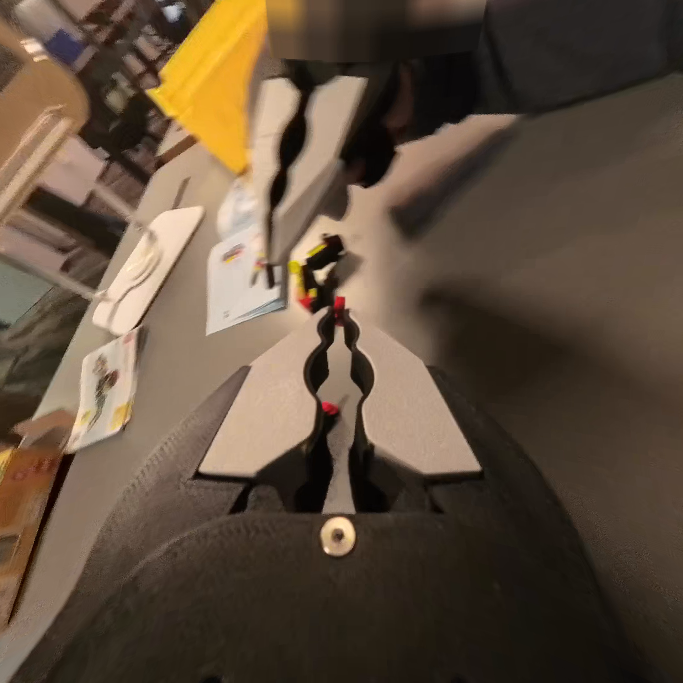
The picture puts the open white instruction booklet at (236, 295) at a depth of 303 mm.
Between the spot at (491, 445) and the spot at (52, 501), the one more in the foreground is the spot at (491, 445).
Between the spot at (523, 386) and the spot at (42, 431), the object deeper in the scene is the spot at (42, 431).
Between the spot at (611, 397) and the spot at (180, 602), the one that comes first in depth is the spot at (180, 602).
From the lens, the spot at (554, 194) is about 188 mm away.
